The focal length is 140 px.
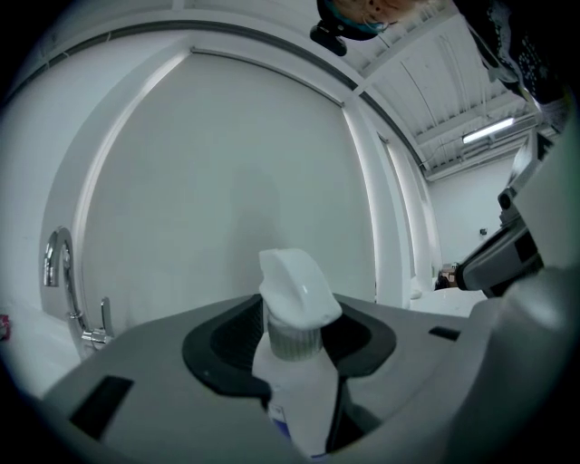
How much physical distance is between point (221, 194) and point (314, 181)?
1.551 ft

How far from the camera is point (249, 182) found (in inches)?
21.20

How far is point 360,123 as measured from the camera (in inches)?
39.45

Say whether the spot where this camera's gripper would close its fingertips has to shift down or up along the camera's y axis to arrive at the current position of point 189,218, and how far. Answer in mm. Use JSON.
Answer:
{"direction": "up", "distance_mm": 96}

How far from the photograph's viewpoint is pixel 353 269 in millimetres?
756

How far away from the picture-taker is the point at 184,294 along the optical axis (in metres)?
0.362

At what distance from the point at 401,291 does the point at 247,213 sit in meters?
1.070

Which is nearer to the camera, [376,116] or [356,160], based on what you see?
[356,160]

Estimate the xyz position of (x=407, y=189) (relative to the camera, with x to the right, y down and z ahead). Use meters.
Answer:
(1.557, -0.549, 1.453)

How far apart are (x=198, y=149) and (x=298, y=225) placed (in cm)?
54.4

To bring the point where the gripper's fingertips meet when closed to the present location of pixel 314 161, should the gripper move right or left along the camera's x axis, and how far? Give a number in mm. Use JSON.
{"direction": "right", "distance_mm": 136}

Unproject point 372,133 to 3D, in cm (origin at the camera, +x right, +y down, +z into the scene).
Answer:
(73.7, -88.1, 97.2)

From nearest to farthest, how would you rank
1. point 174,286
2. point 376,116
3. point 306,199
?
point 174,286 → point 306,199 → point 376,116

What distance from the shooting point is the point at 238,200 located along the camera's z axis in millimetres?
506

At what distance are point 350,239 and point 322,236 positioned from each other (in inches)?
8.89

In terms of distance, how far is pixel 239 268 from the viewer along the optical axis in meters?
0.469

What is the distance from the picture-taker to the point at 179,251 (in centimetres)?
38.0

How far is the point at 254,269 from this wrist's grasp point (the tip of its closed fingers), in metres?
0.419

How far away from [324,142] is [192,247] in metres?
0.982

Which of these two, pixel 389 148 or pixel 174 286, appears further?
pixel 389 148

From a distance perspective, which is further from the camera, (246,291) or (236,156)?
(236,156)

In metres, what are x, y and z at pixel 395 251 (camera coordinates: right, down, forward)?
(0.727, 0.142, 0.804)

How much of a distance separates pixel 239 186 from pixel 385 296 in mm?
1145

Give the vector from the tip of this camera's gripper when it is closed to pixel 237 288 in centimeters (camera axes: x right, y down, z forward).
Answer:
(-19.6, 15.4, 34.2)

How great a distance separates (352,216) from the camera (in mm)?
829

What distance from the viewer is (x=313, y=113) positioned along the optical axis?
33.74 inches

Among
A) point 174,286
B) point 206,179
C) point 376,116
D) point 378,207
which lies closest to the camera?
point 174,286
